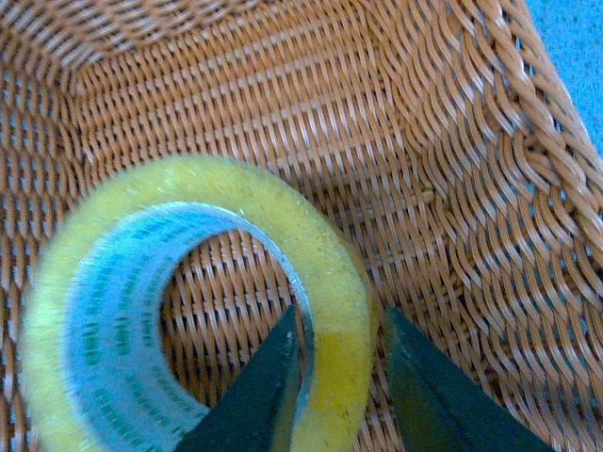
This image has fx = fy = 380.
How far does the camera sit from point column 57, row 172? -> I'd say 0.187 meters.
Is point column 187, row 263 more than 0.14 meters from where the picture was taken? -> yes
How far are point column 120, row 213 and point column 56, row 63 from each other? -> Just about 0.145 meters.
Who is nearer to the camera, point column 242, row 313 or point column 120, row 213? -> It's point column 120, row 213.
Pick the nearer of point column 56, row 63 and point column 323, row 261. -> Point column 323, row 261 is closer to the camera.
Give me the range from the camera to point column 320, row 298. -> Somewhere near 0.102 meters.
